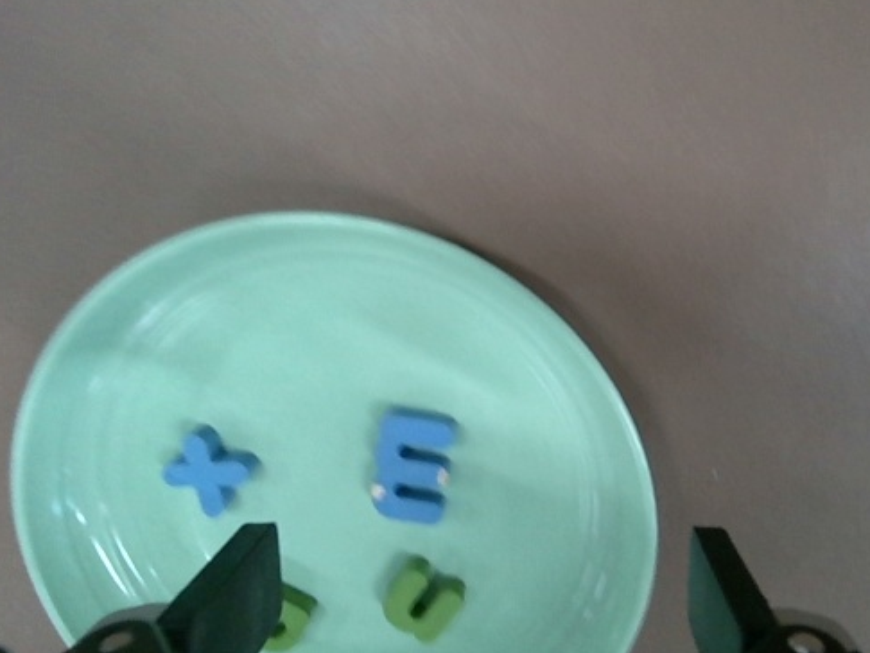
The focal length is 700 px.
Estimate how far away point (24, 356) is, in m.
0.23
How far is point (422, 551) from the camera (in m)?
0.24
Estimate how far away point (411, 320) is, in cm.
21.9
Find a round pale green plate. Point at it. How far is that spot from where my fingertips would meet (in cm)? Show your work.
Where the fingertips would meet: pixel (484, 564), depth ≈ 16.4 cm
Round pale green plate: pixel (325, 295), depth ≈ 21.7 cm
Ahead = object depth − fingertip depth = 21.7 − 16.4 = 5.3 cm
Right of the fingertips ≈ -5.3 cm
Down from the fingertips ≈ -6.4 cm
Distance = √(ahead² + right² + down²) = √(5.3² + (-5.3)² + (-6.4)²) = 9.9 cm
